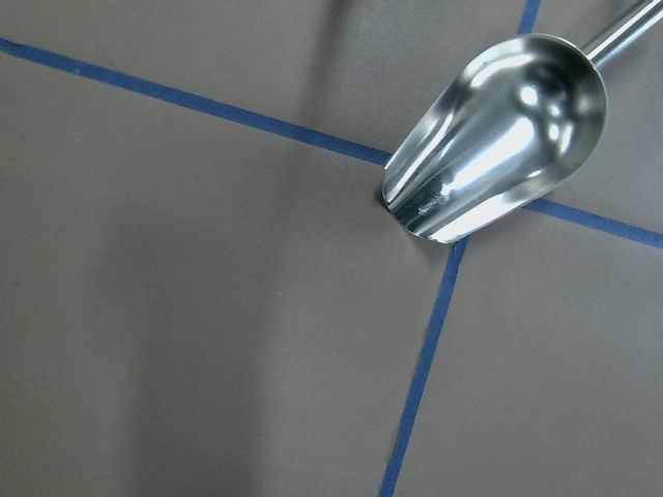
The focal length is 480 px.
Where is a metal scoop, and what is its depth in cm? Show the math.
Position in the image: (516, 123)
Edge pixels: (476, 56), (582, 163)
Span in the image = √((582 - 476)² + (163 - 56)²) = 151 px
Actual span ≈ 9.4 cm
Distance = focal length × actual span / span in the image = 480 × 9.4 / 151 = 29.9 cm
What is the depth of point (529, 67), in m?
0.303
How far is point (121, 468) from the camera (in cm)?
33.3
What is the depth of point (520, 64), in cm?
30.3
